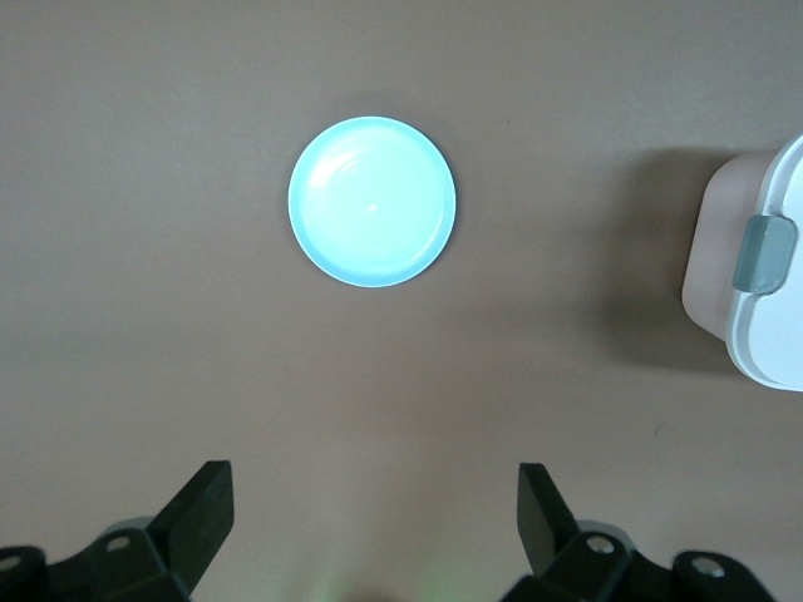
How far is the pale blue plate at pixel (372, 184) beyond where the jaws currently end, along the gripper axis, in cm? approx. 39 centimeters
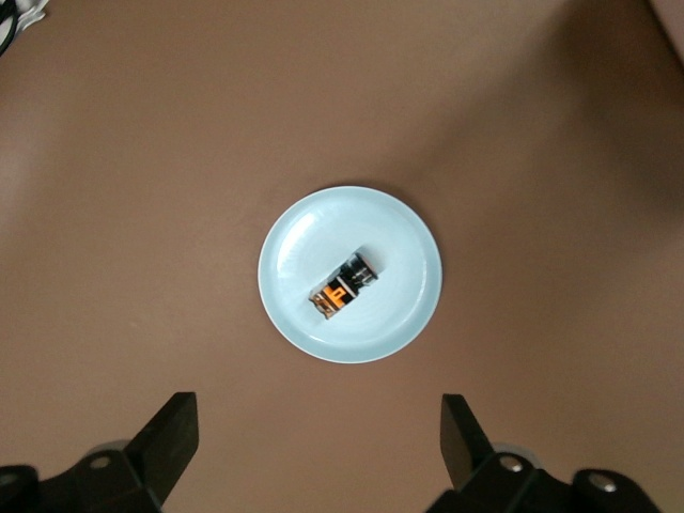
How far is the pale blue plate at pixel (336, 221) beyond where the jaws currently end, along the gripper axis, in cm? approx. 27 centimeters
